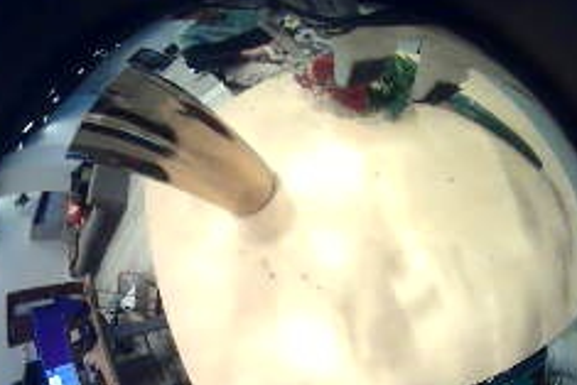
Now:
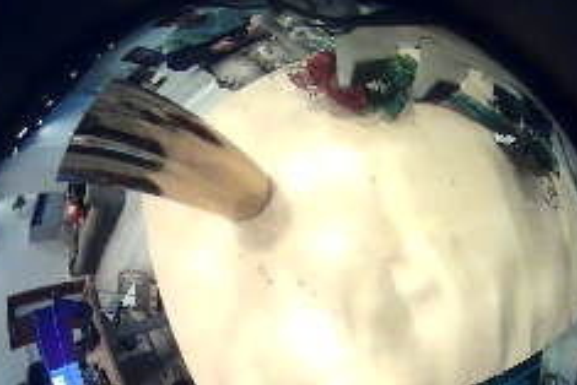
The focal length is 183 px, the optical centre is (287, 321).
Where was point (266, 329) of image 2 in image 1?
[267, 327]
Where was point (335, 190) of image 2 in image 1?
[338, 187]
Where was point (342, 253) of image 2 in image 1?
[345, 249]
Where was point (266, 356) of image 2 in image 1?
[266, 355]
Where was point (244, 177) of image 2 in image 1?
[249, 172]
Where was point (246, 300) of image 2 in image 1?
[247, 297]
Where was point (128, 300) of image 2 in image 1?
[128, 301]
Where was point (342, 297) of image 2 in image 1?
[345, 294]
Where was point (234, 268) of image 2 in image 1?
[236, 265]
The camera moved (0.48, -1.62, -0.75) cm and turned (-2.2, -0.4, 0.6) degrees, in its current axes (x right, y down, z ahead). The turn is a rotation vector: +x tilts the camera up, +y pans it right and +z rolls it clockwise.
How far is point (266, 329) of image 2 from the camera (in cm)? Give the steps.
Same point in image 1: (267, 327)
Lens distortion: small
Corrected for the turn = (267, 327) rotated by (2.2, 0.4, -0.6) degrees = (268, 320)
Disparity in y = 320 − 329 = -9 px, too small to triangulate
Estimated depth ≈ 32.5 cm
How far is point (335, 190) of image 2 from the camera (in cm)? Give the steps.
Same point in image 1: (338, 187)
Lens distortion: too large to triangulate
Estimated depth ≈ 23.2 cm
